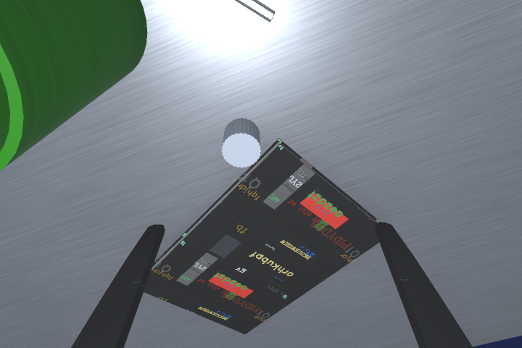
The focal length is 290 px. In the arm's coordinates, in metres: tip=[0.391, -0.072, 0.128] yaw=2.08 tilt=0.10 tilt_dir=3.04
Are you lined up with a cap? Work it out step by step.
Cap: pixel (241, 143)
Where the gripper would land: (260, 121)
Gap right in the image ~ -0.012 m
Gap up in the image ~ -0.003 m
Image right, in the arm's axes = (cos(yaw), sin(yaw)) = (cos(2.08), sin(2.08)) = (-0.487, 0.873)
Image up, in the arm's axes = (-sin(yaw), cos(yaw)) = (-0.873, -0.487)
Move = gap right * image right + gap up * image up = -0.012 * (-0.487, 0.873) + (-0.003) * (-0.873, -0.487) = (0.008, -0.009) m
Goal = tip + move = (0.391, -0.072) + (0.008, -0.009) = (0.399, -0.081) m
Distance to move = sqrt(0.008**2 + (-0.009)**2) = 0.012 m
Lined up (within 0.02 m)? 0.012 < 0.02, so yes
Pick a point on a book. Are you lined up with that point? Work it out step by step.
Book: pixel (263, 243)
Where the gripper would land: (260, 121)
Gap right in the image ~ 0.000 m
Gap up in the image ~ -0.105 m
Image right, in the arm's axes = (cos(yaw), sin(yaw)) = (cos(2.08), sin(2.08)) = (-0.487, 0.873)
Image up, in the arm's axes = (-sin(yaw), cos(yaw)) = (-0.873, -0.487)
Move = gap right * image right + gap up * image up = 0.000 * (-0.487, 0.873) + (-0.105) * (-0.873, -0.487) = (0.092, 0.051) m
Goal = tip + move = (0.391, -0.072) + (0.092, 0.051) = (0.483, -0.021) m
Distance to move = sqrt(0.092**2 + 0.051**2) = 0.105 m
Lined up (within 0.02 m)? 0.105 >= 0.02, so no
